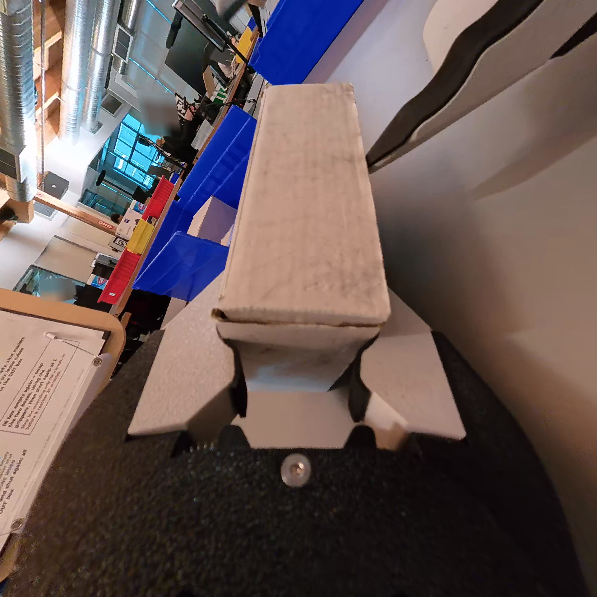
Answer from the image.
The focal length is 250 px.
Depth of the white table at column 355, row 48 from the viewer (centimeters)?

36.8 centimeters

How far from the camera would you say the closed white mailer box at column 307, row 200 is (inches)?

3.8 inches

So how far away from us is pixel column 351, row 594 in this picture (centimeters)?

3.7 centimeters

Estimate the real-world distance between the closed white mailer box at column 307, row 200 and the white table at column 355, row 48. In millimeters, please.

435 millimeters

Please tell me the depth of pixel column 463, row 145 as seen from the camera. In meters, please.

0.160 meters

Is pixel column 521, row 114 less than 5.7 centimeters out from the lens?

no

